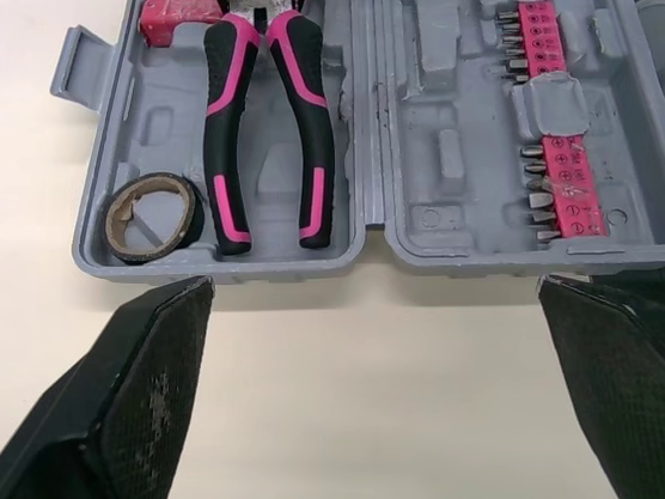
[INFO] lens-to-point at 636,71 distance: 0.202 m
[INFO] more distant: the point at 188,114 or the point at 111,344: the point at 188,114
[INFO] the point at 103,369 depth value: 0.062 m
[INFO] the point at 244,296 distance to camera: 0.199 m
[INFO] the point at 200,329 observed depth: 0.094 m
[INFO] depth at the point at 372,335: 0.189 m
